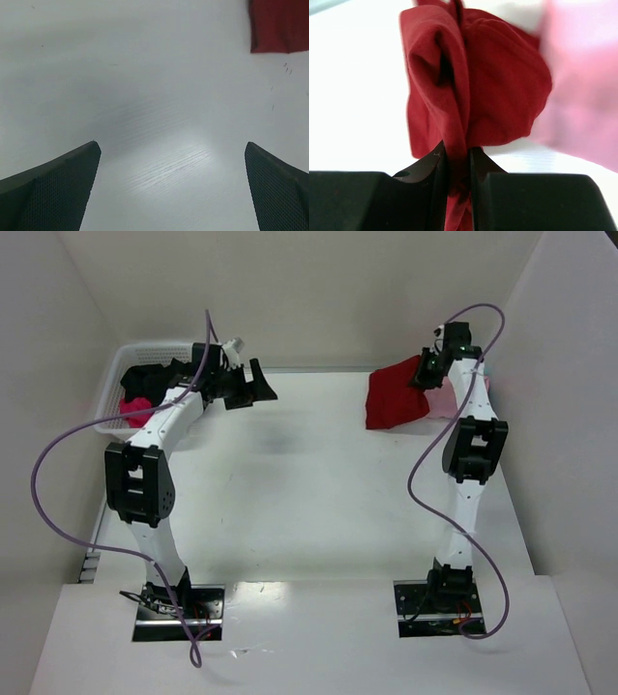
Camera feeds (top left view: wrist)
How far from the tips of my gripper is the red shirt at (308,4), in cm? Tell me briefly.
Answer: My estimate: 35.9cm.
